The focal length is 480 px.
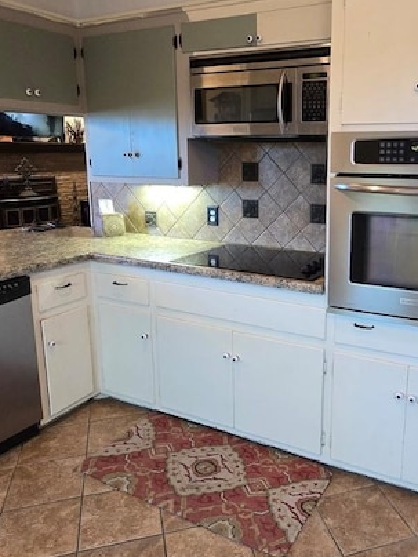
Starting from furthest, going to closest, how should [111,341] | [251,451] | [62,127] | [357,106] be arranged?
[62,127]
[111,341]
[251,451]
[357,106]

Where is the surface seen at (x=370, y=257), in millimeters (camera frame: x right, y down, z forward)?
(679, -93, 1914)

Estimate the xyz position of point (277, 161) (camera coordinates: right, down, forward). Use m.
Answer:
(0.41, -0.68, 2.68)

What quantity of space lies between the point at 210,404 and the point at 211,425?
0.13 m

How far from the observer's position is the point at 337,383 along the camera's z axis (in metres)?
2.14

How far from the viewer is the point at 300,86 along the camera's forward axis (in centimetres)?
218

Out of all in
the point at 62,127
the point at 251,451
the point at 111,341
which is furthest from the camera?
the point at 62,127

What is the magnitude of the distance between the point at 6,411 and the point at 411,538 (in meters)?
1.97

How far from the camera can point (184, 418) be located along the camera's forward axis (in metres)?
2.76

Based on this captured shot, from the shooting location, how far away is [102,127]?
3015 millimetres

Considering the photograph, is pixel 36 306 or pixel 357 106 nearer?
pixel 357 106

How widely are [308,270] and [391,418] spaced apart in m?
0.76

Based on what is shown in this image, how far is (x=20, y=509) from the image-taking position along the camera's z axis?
224 cm

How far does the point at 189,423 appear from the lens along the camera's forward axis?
276 cm

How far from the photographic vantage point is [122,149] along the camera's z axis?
9.68 feet

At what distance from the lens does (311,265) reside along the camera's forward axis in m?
2.37

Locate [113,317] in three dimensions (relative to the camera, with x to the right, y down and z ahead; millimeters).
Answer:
(-527, 216, 2855)

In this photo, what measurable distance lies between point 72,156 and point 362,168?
6.49 metres

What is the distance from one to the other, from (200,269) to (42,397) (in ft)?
3.77

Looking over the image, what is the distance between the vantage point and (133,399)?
2936mm

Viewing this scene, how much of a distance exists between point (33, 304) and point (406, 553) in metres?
2.06

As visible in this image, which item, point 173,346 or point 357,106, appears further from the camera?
point 173,346
